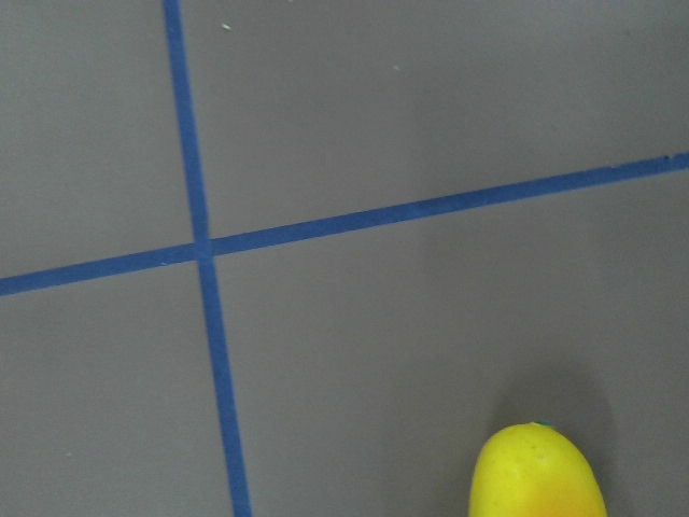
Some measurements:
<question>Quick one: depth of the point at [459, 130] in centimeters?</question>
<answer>29.9 centimeters</answer>
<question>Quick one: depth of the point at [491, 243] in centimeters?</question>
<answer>29.4 centimeters</answer>
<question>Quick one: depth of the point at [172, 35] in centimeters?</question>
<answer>30.4 centimeters</answer>
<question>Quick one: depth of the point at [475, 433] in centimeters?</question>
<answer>28.7 centimeters</answer>
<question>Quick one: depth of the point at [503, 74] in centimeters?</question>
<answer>30.1 centimeters</answer>
